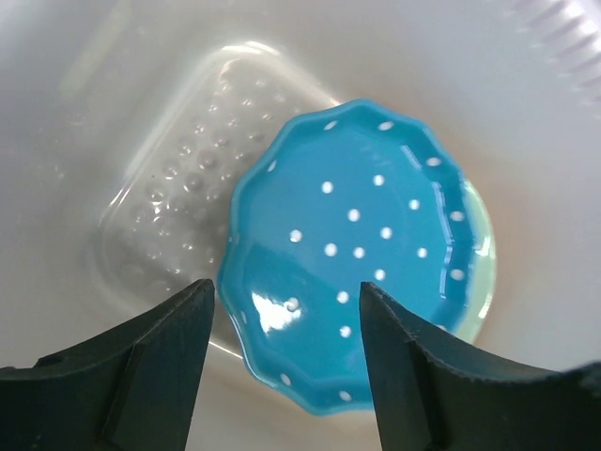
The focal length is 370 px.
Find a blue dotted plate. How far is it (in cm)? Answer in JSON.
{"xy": [353, 197], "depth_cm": 23.3}
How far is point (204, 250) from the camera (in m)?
0.246
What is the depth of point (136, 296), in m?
0.231
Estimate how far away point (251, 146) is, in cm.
25.7
